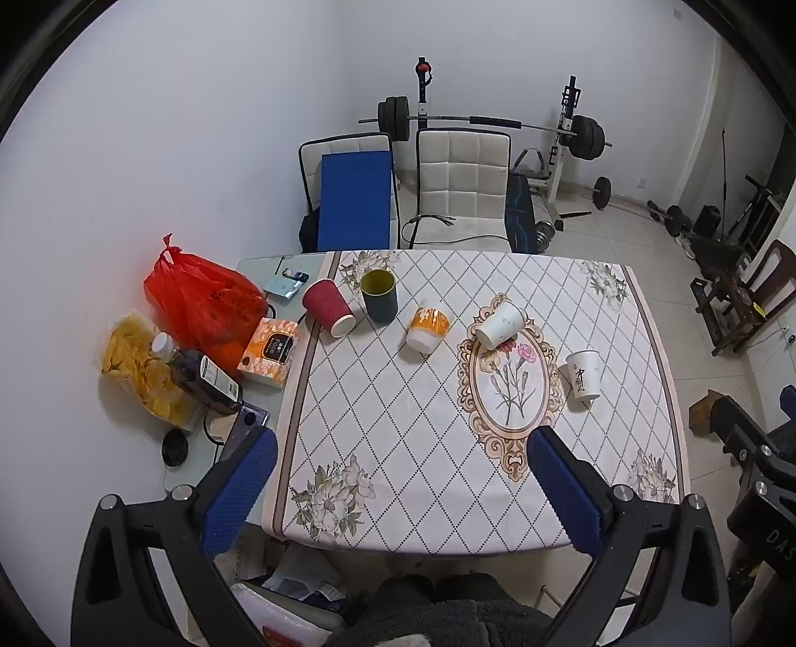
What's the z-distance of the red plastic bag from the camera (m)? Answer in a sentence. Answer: The distance from the camera to the red plastic bag is 0.519 m.
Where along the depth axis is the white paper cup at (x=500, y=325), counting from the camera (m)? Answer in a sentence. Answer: From the viewpoint of this photo, the white paper cup at (x=500, y=325) is 0.562 m away.
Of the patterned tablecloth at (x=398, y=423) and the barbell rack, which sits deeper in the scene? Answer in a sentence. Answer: When the patterned tablecloth and the barbell rack are compared by camera distance, the farther is the barbell rack.
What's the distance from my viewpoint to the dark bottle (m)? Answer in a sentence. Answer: The camera's distance to the dark bottle comes out to 0.440 m.
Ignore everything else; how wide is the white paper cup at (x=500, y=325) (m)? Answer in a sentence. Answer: From the image, the width of the white paper cup at (x=500, y=325) is estimated at 0.059 m.
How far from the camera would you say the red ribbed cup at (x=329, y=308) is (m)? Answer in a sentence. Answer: The estimated depth of the red ribbed cup at (x=329, y=308) from the camera is 0.603 m.
